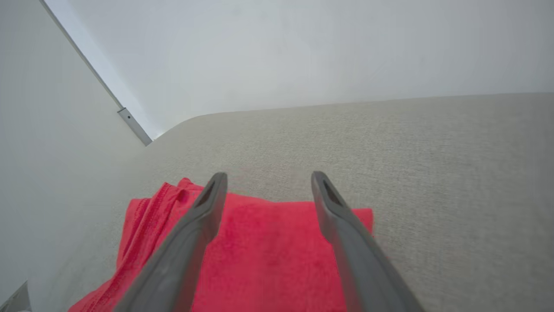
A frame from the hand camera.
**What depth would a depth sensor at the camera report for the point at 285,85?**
57 cm

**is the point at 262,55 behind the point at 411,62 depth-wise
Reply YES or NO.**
YES

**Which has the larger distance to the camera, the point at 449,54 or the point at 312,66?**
the point at 312,66

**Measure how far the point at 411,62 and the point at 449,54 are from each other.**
6 cm

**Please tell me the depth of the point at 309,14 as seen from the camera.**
44 cm

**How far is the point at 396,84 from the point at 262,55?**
32 cm

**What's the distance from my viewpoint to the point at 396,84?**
44 cm

